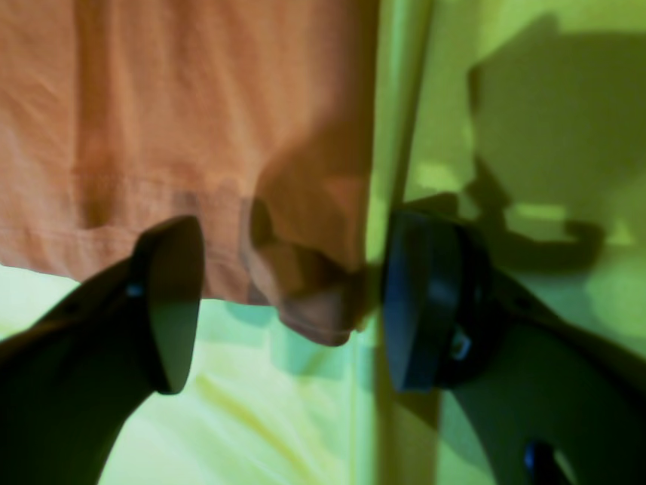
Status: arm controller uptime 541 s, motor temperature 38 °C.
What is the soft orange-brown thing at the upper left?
A piece of fabric
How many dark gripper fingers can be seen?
There are two dark gripper fingers.
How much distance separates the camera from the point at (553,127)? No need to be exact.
approx. 0.11 m
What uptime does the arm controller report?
The arm controller reports an uptime of 541 s.
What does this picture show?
A dark two-fingered gripper is held over an orange-brown cloth lying on yellow-green material, with shadows falling across the scene.
